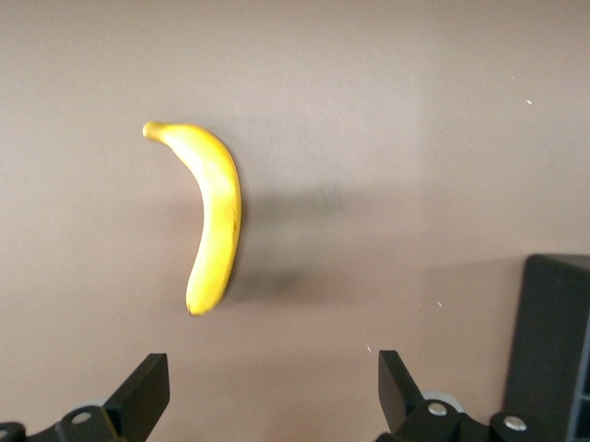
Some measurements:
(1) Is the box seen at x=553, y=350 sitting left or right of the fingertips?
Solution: Right
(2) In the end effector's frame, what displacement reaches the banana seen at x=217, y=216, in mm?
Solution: Left: 63 mm, then up: 56 mm, then forward: 163 mm
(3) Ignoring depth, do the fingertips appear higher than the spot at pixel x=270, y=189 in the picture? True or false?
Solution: False
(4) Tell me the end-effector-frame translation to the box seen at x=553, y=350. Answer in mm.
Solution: Right: 246 mm, then down: 67 mm, then forward: 157 mm
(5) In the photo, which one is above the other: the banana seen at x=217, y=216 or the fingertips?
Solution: The banana seen at x=217, y=216
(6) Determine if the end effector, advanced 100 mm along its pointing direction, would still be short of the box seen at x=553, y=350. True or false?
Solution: True
